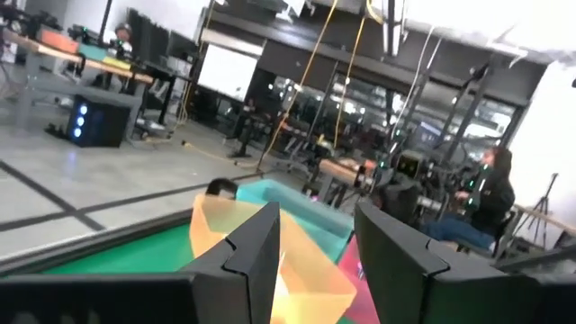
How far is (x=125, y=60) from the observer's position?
130.89 inches

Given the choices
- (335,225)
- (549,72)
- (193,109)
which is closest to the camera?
(335,225)

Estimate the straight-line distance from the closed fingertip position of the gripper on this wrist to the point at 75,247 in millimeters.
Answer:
360

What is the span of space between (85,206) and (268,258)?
2288 mm

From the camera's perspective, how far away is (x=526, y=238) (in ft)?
12.695

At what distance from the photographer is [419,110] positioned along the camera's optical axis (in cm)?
424.9

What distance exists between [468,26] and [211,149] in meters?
3.981

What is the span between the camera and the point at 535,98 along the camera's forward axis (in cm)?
401.9

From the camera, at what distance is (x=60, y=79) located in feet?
9.061

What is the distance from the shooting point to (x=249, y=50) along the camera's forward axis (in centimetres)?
480.8

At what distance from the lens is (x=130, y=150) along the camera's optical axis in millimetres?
3239

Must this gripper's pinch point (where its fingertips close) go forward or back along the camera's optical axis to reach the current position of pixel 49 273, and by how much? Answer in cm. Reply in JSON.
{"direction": "forward", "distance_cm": 19.9}

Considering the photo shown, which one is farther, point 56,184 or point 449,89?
point 449,89

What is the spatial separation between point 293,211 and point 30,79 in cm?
292.0

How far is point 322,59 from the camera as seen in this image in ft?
14.574

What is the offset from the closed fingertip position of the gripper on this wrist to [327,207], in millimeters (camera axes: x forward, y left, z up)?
(656, -85, -93)

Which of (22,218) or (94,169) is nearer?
(22,218)

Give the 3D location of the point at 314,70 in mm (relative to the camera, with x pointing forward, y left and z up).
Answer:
(4479, -362, 1448)

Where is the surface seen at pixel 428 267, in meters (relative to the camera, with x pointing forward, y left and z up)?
(0.060, -0.029, -0.022)

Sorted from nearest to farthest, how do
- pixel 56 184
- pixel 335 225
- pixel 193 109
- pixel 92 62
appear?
pixel 335 225 < pixel 56 184 < pixel 92 62 < pixel 193 109

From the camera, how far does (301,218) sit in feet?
2.489

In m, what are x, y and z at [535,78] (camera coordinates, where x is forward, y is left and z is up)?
(4.089, -3.475, 1.221)

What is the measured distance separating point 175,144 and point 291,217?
3930mm

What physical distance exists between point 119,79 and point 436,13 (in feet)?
13.282

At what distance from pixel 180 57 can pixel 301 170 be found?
2488 mm

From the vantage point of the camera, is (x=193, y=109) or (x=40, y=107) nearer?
(x=40, y=107)

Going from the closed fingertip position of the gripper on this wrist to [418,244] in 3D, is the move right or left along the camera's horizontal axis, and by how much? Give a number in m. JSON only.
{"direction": "right", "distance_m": 0.021}
